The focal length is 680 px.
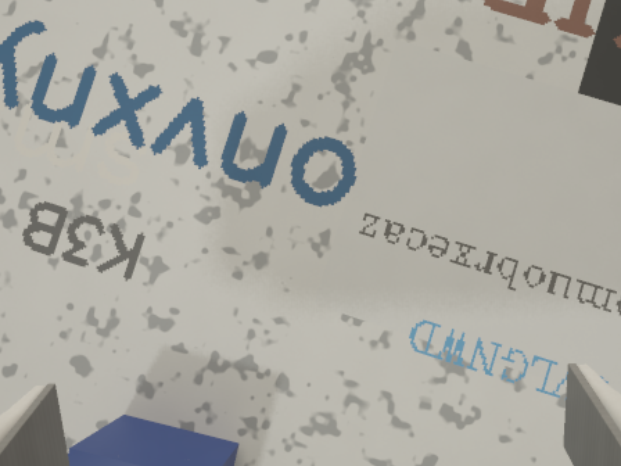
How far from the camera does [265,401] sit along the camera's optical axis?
0.590 ft

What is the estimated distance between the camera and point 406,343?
17.7cm

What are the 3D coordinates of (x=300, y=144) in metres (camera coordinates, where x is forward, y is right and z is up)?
(0.181, -0.003, 0.024)

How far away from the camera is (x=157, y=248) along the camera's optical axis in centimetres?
18.4

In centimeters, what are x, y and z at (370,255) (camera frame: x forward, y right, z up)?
(17.8, 1.6, -0.6)

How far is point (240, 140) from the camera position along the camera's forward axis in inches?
7.20

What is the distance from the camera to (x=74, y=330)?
186 mm

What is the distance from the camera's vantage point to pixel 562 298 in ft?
0.567

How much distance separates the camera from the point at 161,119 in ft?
0.608

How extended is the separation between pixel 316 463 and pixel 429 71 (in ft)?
0.351

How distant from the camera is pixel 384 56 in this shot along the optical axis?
180mm

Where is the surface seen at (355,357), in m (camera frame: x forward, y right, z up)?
(0.178, 0.012, -0.032)

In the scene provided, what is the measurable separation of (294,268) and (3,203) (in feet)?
0.265

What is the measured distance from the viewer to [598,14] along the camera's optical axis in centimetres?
17.4
